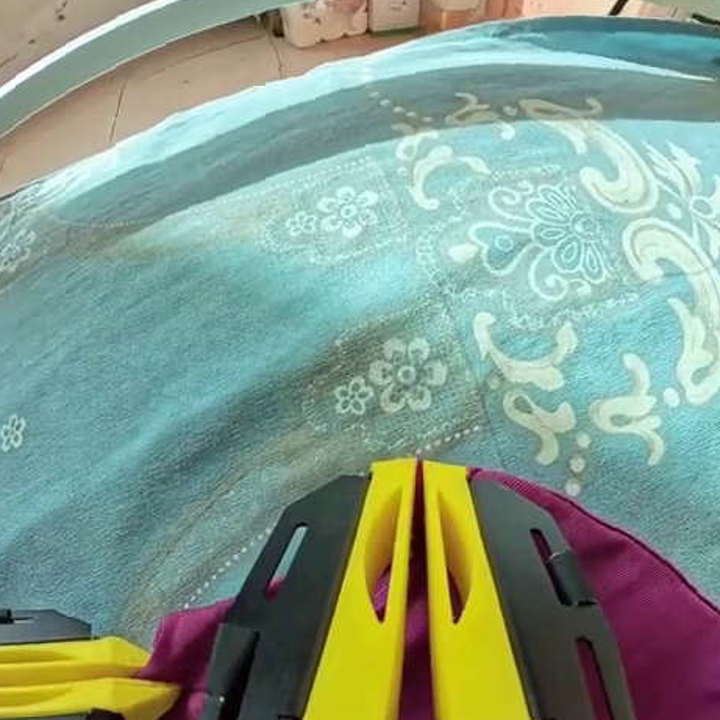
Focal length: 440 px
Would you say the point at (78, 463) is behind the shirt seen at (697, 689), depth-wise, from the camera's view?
Yes
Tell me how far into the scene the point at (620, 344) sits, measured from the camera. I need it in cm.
Depth: 19.7 centimeters.
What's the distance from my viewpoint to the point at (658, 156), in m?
Depth: 0.254 meters.
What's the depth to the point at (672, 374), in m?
Roughly 0.187 meters.
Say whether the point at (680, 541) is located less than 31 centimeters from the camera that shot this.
Yes
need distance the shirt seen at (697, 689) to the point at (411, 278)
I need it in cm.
Approximately 23.2 centimeters.
